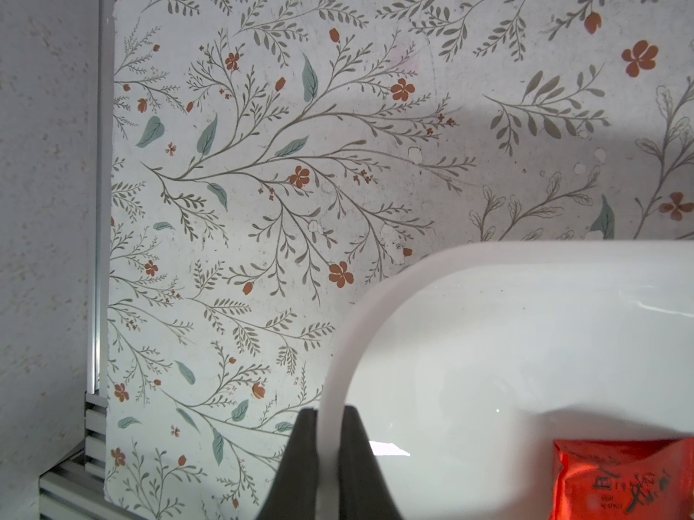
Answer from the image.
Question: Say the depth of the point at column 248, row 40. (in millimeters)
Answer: Somewhere near 230 millimeters.

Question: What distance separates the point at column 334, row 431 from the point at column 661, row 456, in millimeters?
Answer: approx 167 millimeters

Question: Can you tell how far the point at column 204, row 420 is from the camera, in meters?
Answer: About 0.260 meters from the camera.

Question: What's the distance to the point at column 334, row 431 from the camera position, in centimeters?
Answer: It's 7.8 centimeters away.

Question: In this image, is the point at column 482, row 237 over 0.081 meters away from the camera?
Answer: yes

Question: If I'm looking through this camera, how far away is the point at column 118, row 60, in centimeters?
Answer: Close to 26.4 centimeters.

